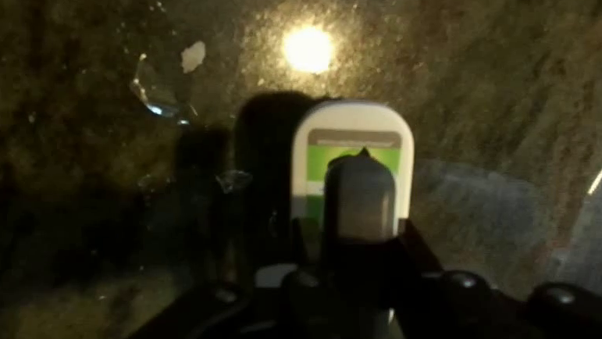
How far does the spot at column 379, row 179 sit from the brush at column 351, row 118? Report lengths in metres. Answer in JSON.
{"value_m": 0.027}
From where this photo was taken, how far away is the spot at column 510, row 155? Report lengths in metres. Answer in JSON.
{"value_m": 0.256}
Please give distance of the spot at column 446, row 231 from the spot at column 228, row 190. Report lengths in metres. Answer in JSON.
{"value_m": 0.101}
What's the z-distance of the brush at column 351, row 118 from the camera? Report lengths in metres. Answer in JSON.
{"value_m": 0.176}
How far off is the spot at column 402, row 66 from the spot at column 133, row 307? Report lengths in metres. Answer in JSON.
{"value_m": 0.136}
